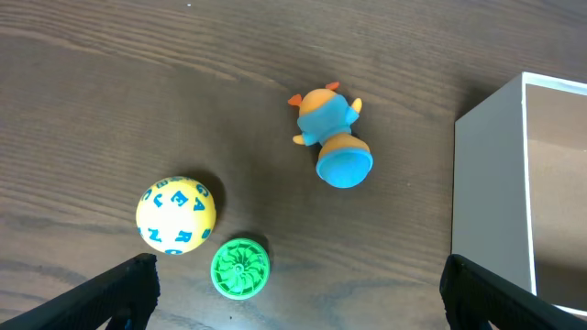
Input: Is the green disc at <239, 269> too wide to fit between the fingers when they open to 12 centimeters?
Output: No
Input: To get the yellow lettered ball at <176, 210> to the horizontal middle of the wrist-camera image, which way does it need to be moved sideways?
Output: Right
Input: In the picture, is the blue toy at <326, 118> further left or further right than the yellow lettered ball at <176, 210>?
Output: Right
